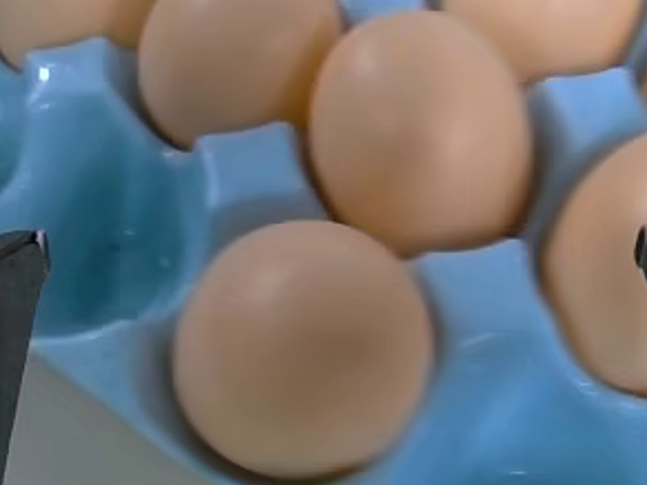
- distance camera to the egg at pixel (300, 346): 12.5 cm
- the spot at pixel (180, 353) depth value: 13.3 cm
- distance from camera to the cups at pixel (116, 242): 17.2 cm
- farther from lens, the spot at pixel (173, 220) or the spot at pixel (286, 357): The spot at pixel (173, 220)
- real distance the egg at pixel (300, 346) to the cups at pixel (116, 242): 6.2 cm
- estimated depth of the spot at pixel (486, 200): 14.5 cm
